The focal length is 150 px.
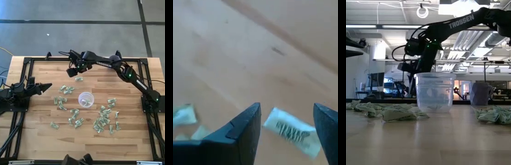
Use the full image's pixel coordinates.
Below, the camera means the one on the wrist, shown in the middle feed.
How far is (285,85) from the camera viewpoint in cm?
14.6

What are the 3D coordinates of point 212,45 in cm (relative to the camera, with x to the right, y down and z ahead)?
(-4.7, -4.1, 17.1)

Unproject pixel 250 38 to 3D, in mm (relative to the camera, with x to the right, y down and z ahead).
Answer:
(-4, -45, 153)

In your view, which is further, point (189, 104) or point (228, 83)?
point (189, 104)

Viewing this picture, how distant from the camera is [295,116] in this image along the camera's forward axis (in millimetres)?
146

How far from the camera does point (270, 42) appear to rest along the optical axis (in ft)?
0.480

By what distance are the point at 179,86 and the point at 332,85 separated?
0.178 metres

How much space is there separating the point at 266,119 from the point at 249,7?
4.59 inches

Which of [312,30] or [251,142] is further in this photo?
[312,30]

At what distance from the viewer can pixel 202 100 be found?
0.612ft

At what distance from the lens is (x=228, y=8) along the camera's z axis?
15.8 centimetres

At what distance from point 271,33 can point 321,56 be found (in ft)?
0.172

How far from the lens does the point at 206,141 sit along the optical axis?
3.9 cm

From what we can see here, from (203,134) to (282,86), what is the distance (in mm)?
113

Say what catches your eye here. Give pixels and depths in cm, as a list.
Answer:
- single sachet (292, 132): 14.3 cm

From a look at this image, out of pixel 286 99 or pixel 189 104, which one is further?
pixel 189 104

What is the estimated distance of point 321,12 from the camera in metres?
0.125

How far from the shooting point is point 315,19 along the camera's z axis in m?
0.128
